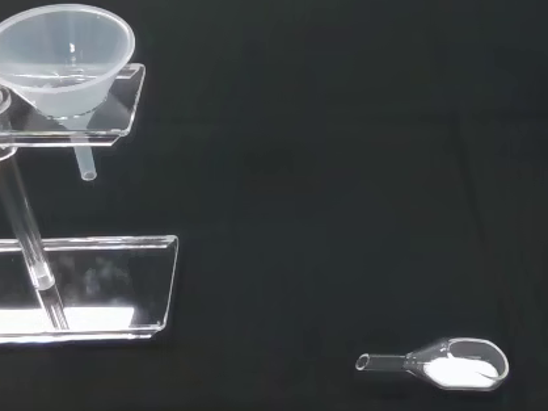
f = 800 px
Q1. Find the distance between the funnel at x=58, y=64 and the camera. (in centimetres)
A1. About 52.0 cm.

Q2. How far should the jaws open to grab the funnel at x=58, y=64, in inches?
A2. About 3.0 in.

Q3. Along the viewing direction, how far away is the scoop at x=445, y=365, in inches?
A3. About 22.6 in.

